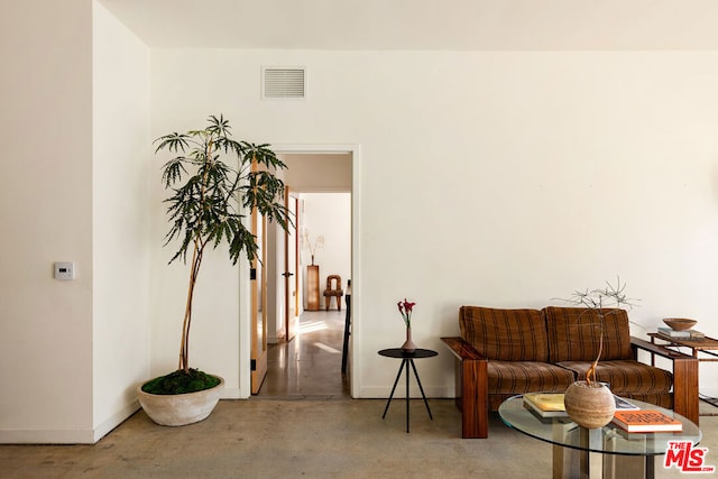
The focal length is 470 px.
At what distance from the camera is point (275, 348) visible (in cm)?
601

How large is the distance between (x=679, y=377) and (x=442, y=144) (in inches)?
96.2

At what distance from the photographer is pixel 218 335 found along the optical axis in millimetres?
4031

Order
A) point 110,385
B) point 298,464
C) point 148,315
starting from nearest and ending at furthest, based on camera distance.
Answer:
point 298,464 → point 110,385 → point 148,315

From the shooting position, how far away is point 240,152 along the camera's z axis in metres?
3.81

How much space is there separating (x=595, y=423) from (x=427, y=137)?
2655 mm

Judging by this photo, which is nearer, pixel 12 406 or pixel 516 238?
pixel 12 406

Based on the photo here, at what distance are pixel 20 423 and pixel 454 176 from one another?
366 cm

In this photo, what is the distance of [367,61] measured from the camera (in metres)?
4.10

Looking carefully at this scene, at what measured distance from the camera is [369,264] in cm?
408

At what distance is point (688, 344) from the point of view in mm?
3613

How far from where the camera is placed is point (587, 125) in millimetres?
4121

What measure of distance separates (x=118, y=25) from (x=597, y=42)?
12.4ft

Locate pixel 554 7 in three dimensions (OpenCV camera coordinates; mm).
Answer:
(1384, -1642, 3357)

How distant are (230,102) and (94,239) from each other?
1.61 meters

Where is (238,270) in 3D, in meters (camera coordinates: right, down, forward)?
(-1.02, 0.27, 4.04)

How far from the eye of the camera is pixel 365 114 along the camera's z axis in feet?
13.4

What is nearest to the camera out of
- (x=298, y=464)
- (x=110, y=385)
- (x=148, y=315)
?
(x=298, y=464)

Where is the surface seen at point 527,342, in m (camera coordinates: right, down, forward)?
(1.31, 0.80, 3.69)

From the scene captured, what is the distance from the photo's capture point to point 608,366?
3373mm

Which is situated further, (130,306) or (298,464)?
(130,306)

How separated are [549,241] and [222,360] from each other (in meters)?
2.98

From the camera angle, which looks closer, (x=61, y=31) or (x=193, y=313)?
(x=61, y=31)
